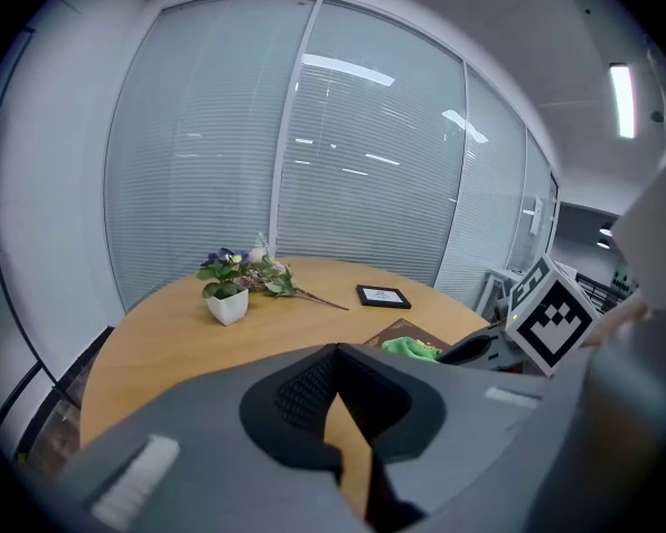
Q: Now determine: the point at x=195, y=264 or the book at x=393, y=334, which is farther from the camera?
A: The point at x=195, y=264
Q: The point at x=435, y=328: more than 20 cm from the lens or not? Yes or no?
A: Yes
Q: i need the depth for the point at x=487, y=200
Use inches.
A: Around 38.6 in
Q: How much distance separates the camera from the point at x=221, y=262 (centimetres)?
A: Around 26.8 cm
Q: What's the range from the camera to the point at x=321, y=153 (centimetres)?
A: Around 69.0 cm
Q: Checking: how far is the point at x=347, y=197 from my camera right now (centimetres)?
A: Around 78.4 cm
